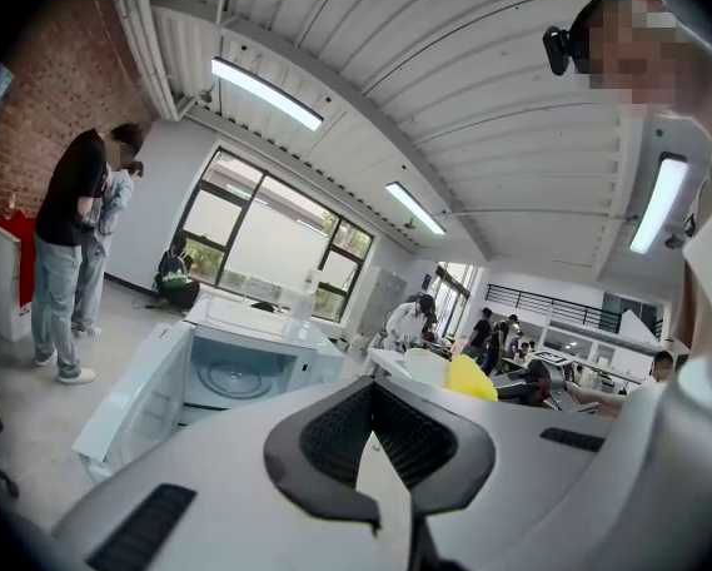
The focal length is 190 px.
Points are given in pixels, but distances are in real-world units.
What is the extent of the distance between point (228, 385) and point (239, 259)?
318.0cm

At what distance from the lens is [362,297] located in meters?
3.980

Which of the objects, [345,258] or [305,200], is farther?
[345,258]

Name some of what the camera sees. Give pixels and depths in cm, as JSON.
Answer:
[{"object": "turntable", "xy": [230, 382], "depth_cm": 50.9}]

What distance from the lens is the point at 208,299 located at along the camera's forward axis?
0.545m

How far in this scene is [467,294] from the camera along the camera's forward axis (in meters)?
6.016

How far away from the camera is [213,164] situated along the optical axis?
2526mm

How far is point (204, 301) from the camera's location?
0.521 m

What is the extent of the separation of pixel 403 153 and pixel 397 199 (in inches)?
53.23

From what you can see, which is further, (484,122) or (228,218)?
(228,218)

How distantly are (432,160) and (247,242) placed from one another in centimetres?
315.3

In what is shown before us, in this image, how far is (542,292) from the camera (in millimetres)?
5123

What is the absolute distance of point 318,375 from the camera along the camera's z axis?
0.537 meters

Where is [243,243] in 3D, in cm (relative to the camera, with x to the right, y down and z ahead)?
(-200.0, -73.3, 307.9)

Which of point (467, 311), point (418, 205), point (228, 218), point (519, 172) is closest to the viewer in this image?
point (519, 172)

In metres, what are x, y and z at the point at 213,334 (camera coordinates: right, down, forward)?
(-0.346, 0.119, 0.398)

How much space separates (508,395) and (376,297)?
145.78 inches

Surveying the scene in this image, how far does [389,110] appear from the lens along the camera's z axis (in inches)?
55.28
